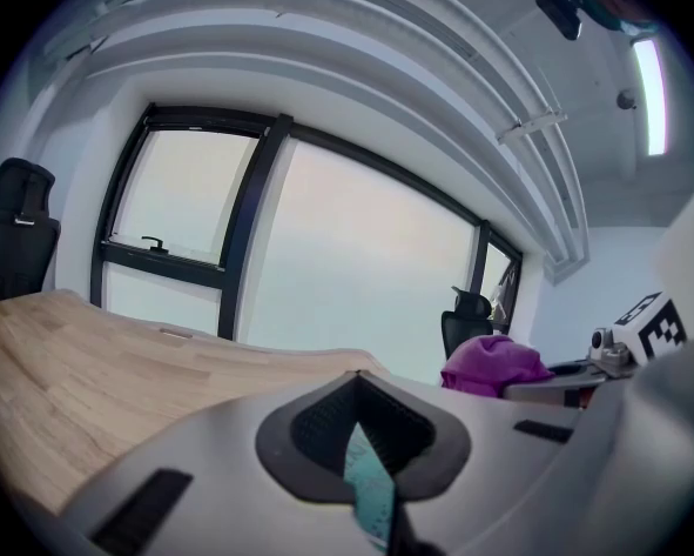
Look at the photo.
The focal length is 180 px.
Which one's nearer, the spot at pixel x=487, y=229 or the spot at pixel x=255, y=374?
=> The spot at pixel x=255, y=374
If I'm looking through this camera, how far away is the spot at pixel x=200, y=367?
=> About 31.7 cm
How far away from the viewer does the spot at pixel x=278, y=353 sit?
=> About 50.2 cm
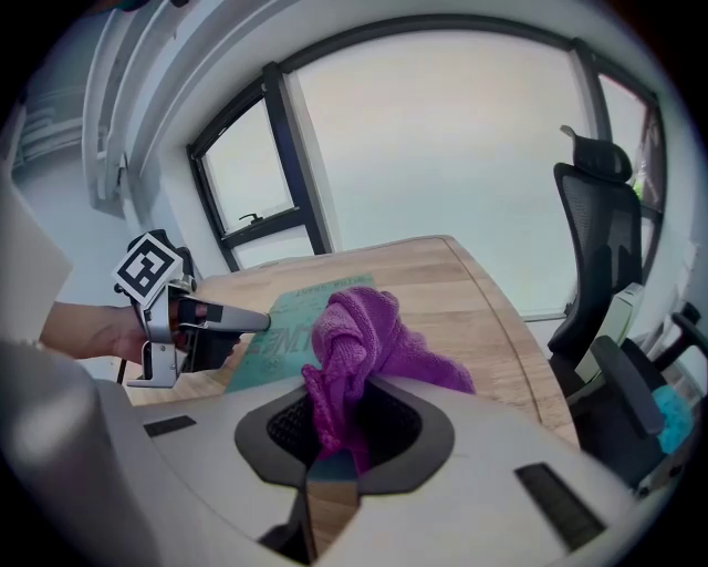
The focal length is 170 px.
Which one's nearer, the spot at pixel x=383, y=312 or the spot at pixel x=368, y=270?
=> The spot at pixel x=383, y=312
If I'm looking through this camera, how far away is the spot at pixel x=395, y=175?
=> About 69.4 cm
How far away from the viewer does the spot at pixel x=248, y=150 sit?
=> About 75.1 cm
